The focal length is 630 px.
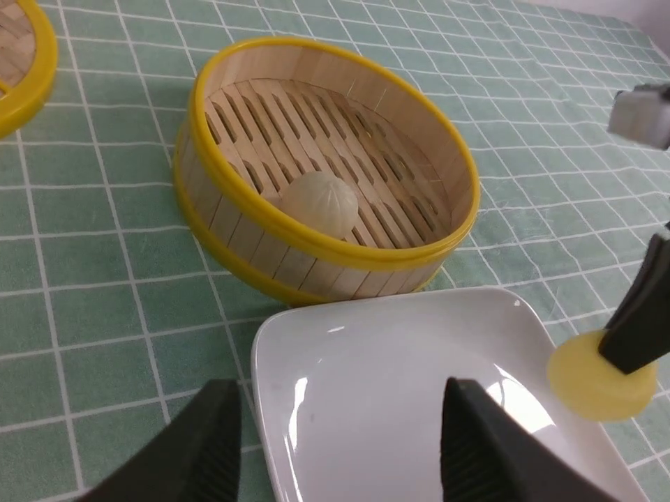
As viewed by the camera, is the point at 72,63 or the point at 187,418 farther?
the point at 72,63

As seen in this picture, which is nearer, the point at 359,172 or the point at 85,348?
the point at 85,348

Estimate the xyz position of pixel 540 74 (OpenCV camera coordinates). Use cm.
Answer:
(25.0, -21.5, 78.1)

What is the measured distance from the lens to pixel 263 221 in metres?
0.368

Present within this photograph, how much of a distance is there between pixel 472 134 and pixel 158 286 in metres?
0.376

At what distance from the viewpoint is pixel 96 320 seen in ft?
1.183

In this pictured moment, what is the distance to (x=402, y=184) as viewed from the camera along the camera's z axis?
1.632 ft

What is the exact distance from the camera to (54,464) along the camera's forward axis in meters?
0.304

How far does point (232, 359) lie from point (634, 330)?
0.742ft

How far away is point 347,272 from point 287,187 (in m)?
0.090

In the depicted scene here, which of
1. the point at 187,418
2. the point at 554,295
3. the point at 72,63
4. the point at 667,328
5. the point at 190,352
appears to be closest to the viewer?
the point at 187,418

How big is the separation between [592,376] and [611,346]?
22mm

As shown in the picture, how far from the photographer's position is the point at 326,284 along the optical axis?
39.6 centimetres

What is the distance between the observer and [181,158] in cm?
40.7

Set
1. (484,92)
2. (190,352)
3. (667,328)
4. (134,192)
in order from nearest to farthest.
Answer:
(667,328), (190,352), (134,192), (484,92)

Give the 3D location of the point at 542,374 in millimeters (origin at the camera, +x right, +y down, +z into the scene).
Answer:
(145, 87, 445)

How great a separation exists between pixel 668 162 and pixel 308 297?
0.559 metres

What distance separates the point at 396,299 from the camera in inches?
16.77

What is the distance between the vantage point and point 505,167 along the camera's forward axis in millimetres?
621

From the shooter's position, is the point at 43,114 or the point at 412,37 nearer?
the point at 43,114

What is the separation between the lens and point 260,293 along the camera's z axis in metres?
0.412

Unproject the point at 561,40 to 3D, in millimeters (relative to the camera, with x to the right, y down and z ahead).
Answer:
(307, -286, 873)

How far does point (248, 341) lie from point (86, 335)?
0.093 metres
